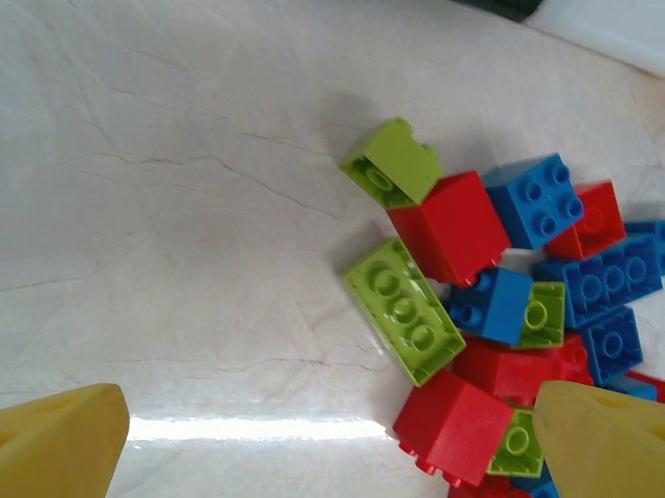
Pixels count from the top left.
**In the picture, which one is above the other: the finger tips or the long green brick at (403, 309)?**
The long green brick at (403, 309)

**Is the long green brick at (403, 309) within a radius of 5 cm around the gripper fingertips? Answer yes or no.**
No

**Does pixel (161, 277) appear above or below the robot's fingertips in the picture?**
Above

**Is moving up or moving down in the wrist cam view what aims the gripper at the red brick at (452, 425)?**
down

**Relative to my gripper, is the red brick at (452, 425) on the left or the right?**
right

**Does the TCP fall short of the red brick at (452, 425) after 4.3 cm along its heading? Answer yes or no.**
Yes

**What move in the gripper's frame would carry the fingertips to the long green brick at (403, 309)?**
Right 3.5 cm, then down 3.6 cm, then forward 9.0 cm

